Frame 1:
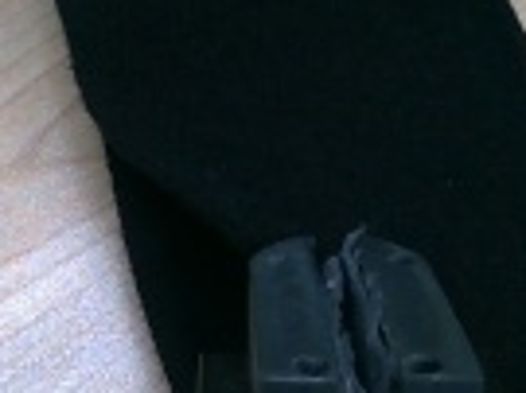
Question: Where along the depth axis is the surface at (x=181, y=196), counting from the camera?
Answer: 0.116 meters.

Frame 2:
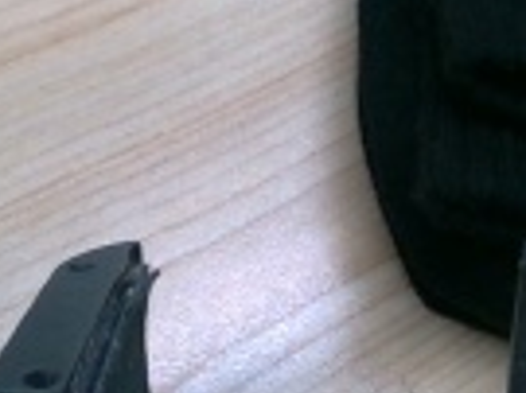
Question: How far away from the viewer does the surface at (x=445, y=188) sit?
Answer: 0.124 meters.

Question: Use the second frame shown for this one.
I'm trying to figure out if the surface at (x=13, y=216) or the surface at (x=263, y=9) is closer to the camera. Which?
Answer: The surface at (x=13, y=216).

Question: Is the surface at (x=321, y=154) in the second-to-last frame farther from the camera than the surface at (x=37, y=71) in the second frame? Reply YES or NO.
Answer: NO.

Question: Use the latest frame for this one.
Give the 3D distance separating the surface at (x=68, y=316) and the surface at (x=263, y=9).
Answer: 0.101 meters.

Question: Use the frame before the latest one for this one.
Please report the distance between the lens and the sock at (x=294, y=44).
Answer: 0.145 meters.

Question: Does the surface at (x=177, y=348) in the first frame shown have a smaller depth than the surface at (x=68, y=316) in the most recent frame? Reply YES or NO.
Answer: NO.

